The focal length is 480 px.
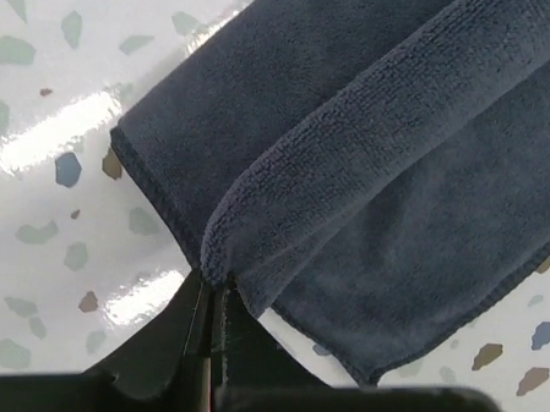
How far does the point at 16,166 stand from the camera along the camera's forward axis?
20.4 cm

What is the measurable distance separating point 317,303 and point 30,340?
139mm

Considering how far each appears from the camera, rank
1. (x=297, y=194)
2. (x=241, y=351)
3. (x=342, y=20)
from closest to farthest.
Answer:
(x=241, y=351) → (x=297, y=194) → (x=342, y=20)

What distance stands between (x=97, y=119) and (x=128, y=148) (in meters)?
0.019

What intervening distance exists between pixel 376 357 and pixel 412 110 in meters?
0.144

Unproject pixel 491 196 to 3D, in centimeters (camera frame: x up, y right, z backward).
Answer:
(0.5, 10.1, -22.9)

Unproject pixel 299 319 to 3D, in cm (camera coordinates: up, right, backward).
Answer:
(-5.4, 1.1, -22.9)

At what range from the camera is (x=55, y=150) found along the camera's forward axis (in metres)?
0.205

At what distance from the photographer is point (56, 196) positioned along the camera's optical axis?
0.209 metres

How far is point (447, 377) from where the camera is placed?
25.4 centimetres

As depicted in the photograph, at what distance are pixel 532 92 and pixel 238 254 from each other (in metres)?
0.163

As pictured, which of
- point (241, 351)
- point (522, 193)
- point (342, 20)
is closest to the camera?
point (241, 351)

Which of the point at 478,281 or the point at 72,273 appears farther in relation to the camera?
the point at 478,281

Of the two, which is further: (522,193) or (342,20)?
(522,193)

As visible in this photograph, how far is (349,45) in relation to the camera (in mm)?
205

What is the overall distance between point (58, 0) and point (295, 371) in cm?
18.7

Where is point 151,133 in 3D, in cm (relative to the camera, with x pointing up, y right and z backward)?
(3.1, -5.4, -20.4)

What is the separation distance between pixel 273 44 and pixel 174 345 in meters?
0.150

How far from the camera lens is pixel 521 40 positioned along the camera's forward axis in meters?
0.141

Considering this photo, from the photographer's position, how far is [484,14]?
137 millimetres

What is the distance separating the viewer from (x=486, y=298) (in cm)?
24.1

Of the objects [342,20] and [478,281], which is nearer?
[342,20]

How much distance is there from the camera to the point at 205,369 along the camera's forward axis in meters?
0.078
